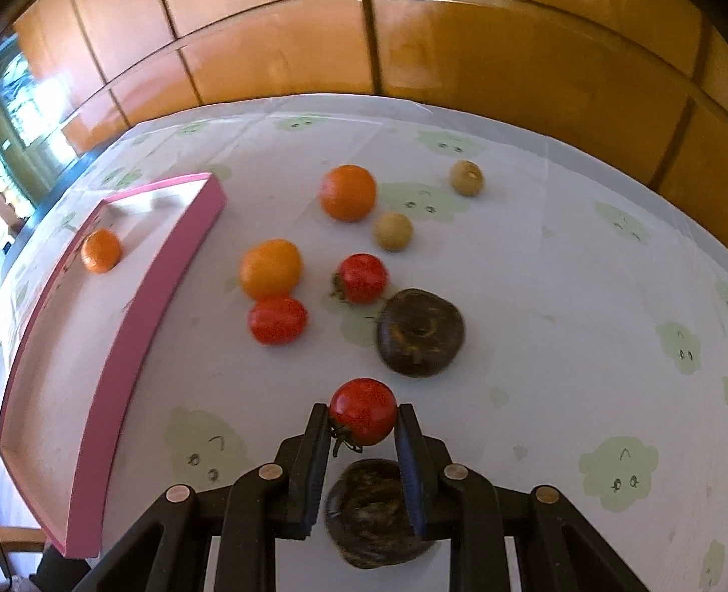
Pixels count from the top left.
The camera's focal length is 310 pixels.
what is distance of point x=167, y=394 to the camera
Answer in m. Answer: 0.15 m
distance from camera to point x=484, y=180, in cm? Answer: 23 cm
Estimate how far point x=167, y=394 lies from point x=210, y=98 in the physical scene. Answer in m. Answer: 0.55 m
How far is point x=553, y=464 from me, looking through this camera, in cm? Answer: 11 cm
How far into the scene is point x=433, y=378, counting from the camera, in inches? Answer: 6 in
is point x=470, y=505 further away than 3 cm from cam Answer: yes
